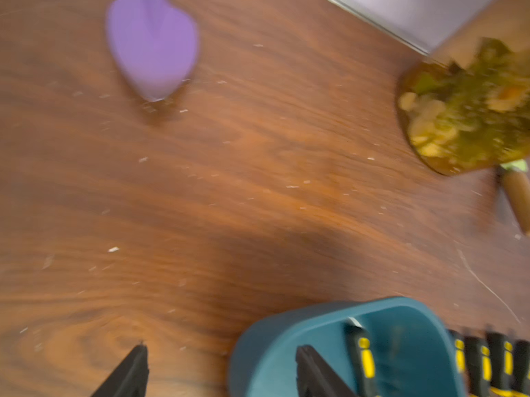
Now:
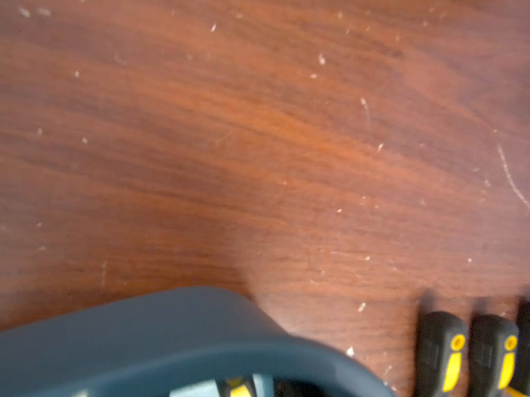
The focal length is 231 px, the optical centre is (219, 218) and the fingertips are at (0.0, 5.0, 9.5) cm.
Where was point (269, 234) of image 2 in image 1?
[368, 279]
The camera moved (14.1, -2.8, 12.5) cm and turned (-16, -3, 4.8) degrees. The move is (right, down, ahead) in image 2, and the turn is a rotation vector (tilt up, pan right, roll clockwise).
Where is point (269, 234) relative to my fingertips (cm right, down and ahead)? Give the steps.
Same point in image 1: (368, 279)
Lens distortion: small
Without the rotation = (368, 279) rotated by (16, 3, -4.8) degrees = (383, 201)
Parallax in x = 383 - 269 = 114 px
Pixels from centre = 383 - 219 = 164 px
Depth = (focal length * move right - pixels from centre * move ahead) / parallax = (231 * 14.1 - 164 * 12.5) / 114 = (3257.1 - 2050) / 114 = 1207.1 / 114 = 10.6 cm
Right of the camera = (x - centre x) * depth / focal length = (269 - 219) * 10.6 / 231 = 2.3 cm
Down from the camera = (y - centre y) * depth / focal length = (234 - 218) * 10.6 / 231 = 0.7 cm
From the fingertips = (right, down, depth) - fingertips = (2.3, 0.7, 10.6) - (0.0, 5.0, 9.5) = (2.3, -4.3, 1.1) cm
Between the fingers? no
